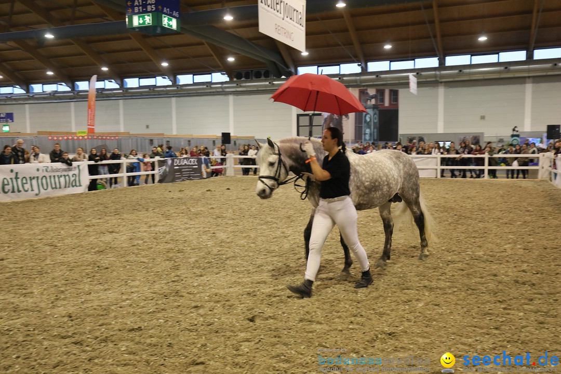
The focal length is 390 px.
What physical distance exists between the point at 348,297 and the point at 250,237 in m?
3.08

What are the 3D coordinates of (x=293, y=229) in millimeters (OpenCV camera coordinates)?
(253, 810, 7434)

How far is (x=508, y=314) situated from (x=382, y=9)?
2135 centimetres

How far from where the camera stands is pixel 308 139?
4555mm

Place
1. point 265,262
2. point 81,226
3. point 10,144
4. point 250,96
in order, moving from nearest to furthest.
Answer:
point 265,262, point 81,226, point 10,144, point 250,96

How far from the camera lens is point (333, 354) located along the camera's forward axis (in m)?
2.86

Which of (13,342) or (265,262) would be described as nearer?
(13,342)

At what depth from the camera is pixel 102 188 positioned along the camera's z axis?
13789mm

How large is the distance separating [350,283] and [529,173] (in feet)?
53.8

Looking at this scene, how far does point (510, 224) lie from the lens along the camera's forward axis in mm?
7379

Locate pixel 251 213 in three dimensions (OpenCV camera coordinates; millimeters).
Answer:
(-677, 628, 9125)

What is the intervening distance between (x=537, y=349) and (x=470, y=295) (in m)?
1.12

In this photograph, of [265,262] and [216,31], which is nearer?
[265,262]

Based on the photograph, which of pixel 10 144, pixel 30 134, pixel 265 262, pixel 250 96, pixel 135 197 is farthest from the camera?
pixel 250 96

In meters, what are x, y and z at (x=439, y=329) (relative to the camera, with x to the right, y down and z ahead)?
(1.32, 1.18, 3.23)

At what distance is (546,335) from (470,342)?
64cm

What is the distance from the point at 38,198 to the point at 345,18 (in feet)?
58.6

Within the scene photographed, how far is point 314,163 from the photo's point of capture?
3797 millimetres

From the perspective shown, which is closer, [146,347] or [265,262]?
[146,347]

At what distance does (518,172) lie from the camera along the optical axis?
678 inches

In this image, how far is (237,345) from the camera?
3.00m

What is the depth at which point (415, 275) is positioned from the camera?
4688mm

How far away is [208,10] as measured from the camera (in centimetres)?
1822
